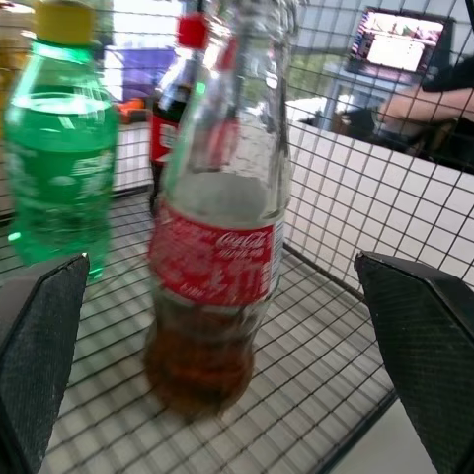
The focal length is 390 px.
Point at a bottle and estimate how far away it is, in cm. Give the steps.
Position in the image: (60, 114)
Edge pixels: (4, 134), (116, 143)
Apparent size = sqrt((116 - 4)^2 + (143 - 134)^2) = 112 px
Real size ≈ 5.6 cm
Distance = focal length * real size / apparent size = 390 * 5.6 / 112 = 19.5 cm
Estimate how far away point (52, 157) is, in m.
0.193
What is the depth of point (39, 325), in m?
0.070
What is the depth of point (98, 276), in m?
0.259
